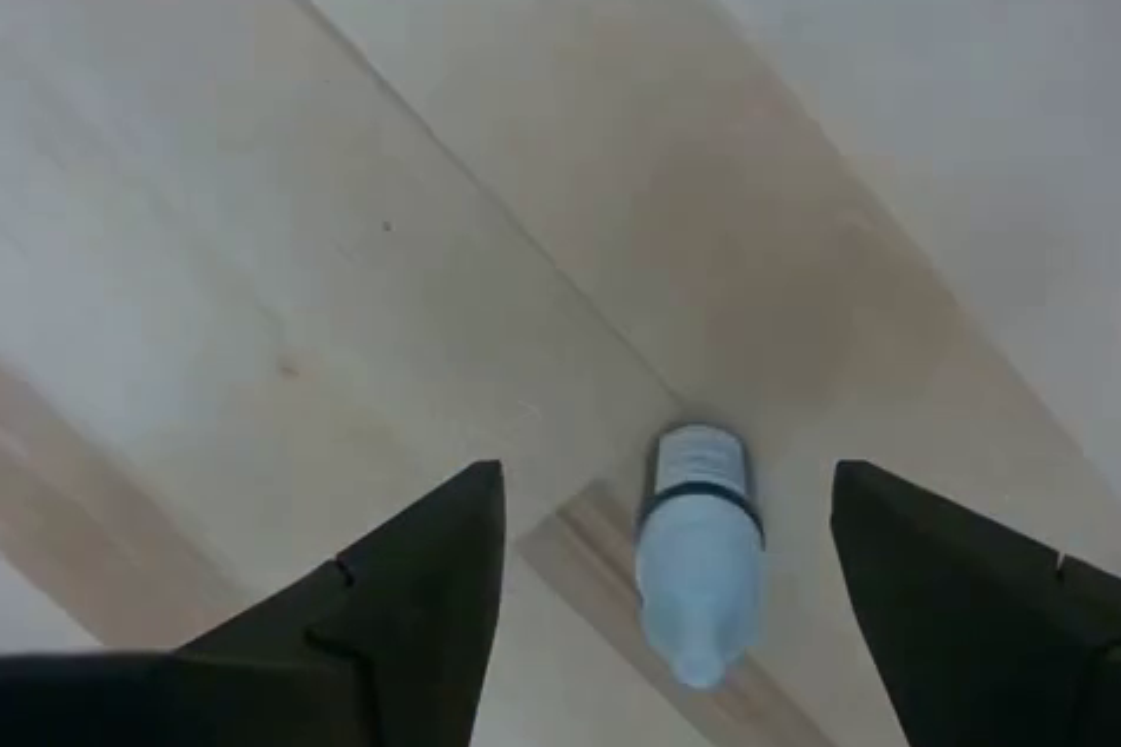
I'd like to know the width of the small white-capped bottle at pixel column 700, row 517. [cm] I'd put it at 1.8 centimeters.
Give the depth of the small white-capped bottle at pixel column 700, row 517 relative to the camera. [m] Depth: 0.108 meters.
